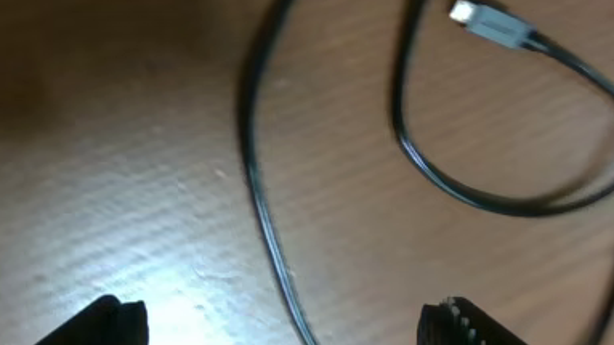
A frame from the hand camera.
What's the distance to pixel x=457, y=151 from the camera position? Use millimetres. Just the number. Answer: 189
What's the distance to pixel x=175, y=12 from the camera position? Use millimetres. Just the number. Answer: 139
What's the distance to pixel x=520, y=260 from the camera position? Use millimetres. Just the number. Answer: 214
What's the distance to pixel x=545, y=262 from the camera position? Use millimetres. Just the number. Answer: 220
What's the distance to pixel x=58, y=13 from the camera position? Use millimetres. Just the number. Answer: 127
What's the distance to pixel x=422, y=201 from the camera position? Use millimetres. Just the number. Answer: 187
